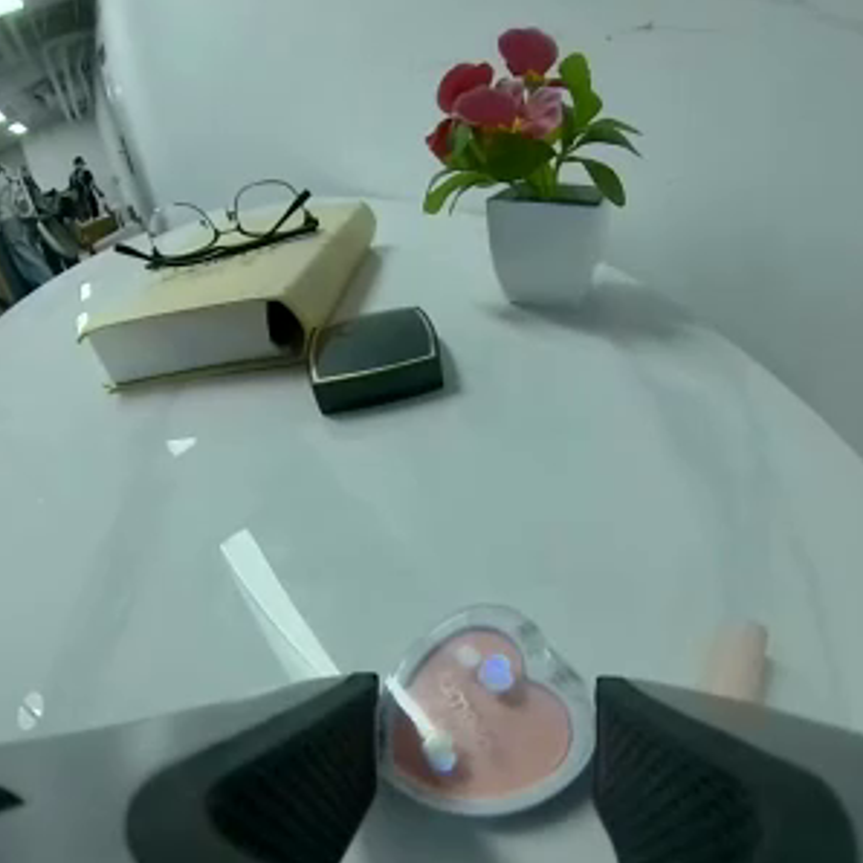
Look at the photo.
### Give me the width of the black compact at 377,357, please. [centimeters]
Roughly 6.6 cm.

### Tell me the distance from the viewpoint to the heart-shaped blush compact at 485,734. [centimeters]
The depth is 10.3 cm.

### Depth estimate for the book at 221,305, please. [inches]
Its depth is about 8.5 in.

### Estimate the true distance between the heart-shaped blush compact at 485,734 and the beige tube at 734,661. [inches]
Close to 2.9 in.

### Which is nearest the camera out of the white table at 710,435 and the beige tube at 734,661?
The beige tube is nearer.

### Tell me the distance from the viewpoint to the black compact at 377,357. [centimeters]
About 21.0 cm.

